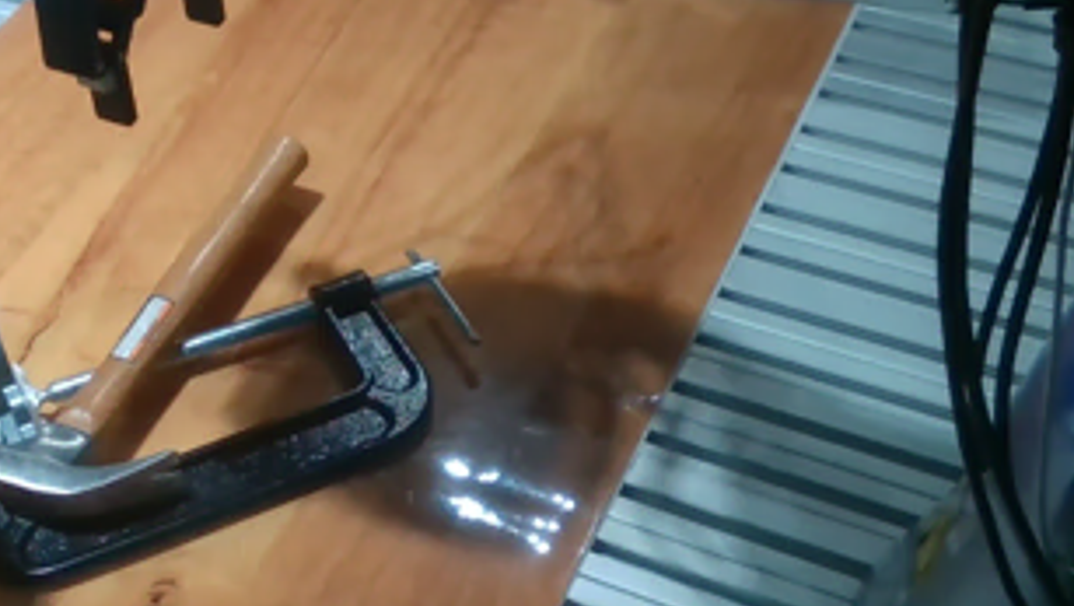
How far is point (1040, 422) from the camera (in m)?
0.690
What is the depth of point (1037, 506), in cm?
68.3
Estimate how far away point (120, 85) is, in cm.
78.8
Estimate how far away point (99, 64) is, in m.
0.759
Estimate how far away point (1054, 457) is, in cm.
68.1
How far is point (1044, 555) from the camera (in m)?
0.682
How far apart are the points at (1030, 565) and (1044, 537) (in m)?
0.016
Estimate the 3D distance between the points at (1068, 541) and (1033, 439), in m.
0.046
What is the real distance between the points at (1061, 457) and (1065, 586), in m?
0.055
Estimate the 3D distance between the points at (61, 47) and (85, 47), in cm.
2.2
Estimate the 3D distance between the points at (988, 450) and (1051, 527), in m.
0.048
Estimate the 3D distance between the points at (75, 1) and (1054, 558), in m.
0.492
